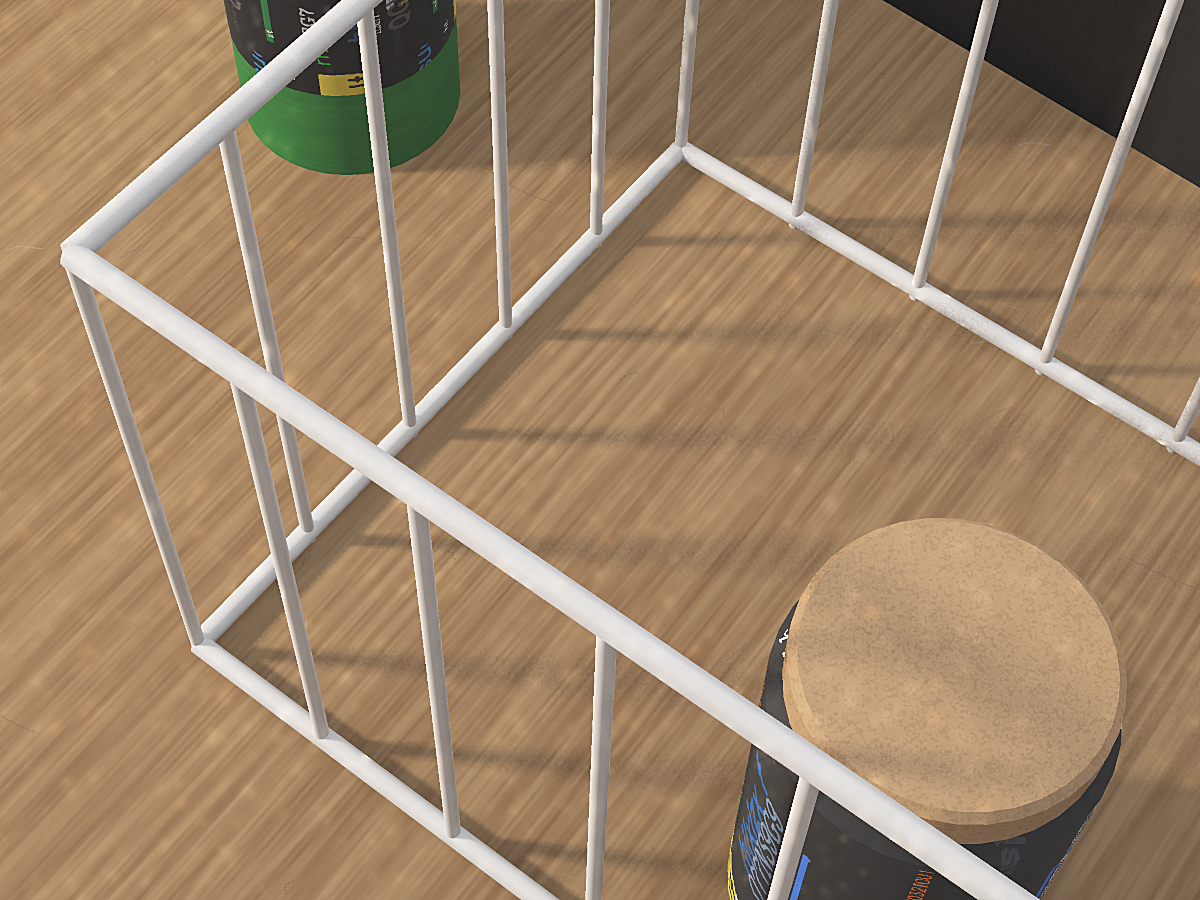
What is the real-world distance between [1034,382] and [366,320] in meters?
0.217

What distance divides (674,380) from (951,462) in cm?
9.1

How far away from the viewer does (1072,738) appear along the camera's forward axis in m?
0.435

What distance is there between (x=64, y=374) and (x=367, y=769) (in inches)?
6.83

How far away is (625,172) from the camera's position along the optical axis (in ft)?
2.291

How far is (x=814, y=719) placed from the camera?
17.16 inches

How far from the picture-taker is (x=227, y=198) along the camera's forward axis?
689mm

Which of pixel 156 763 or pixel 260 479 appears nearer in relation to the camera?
pixel 260 479

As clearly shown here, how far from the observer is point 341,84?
25.86 inches

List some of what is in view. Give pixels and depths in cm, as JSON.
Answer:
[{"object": "jar", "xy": [937, 712], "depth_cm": 43.7}]

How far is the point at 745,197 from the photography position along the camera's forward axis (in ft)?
2.263

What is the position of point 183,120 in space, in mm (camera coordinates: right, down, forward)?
(-145, -114, 707)

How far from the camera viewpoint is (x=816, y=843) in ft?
1.504

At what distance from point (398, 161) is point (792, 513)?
0.187 m

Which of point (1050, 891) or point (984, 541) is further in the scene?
point (1050, 891)

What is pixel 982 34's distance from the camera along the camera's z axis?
0.566 m

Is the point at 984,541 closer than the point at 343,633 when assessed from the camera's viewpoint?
Yes

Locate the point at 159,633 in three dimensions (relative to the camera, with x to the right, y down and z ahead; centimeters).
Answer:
(-13.0, 5.4, 60.2)
